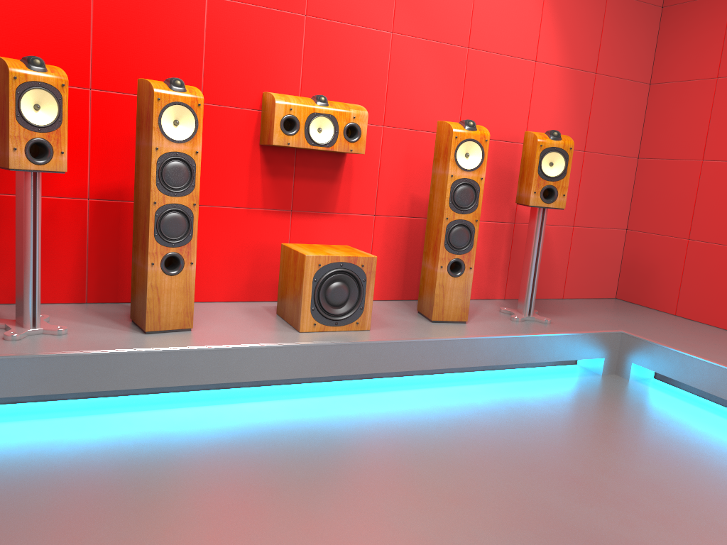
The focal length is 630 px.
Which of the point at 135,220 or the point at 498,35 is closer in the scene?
the point at 135,220

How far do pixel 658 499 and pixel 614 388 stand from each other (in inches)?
47.5

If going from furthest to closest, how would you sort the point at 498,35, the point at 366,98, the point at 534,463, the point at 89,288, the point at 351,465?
the point at 498,35
the point at 366,98
the point at 89,288
the point at 534,463
the point at 351,465

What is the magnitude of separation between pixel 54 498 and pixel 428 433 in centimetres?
134

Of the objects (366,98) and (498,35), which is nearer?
(366,98)

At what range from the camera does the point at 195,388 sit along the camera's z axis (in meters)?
2.72

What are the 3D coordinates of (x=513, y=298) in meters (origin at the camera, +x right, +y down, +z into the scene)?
(0.99, 0.17, 4.14)

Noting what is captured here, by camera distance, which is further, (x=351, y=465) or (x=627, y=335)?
(x=627, y=335)

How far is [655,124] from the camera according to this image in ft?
14.0

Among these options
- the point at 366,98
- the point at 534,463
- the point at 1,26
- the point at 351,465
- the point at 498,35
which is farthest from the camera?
the point at 498,35

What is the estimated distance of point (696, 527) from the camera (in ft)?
6.48

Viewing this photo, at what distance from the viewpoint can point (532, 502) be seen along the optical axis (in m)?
2.03

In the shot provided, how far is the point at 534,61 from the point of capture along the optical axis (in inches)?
152

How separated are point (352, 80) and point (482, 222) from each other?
1.20 m

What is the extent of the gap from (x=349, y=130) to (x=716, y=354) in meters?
2.22

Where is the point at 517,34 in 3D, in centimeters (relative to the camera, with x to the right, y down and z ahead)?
(93, -143, 378)

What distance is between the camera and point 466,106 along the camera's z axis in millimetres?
3715

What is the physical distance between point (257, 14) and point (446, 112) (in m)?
1.20

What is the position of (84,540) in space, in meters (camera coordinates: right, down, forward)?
(-0.72, 0.69, 1.63)

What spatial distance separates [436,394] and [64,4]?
2.41 m

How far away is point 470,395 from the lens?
298 cm

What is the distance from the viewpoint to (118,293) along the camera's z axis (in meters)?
3.08

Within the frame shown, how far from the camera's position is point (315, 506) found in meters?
1.89
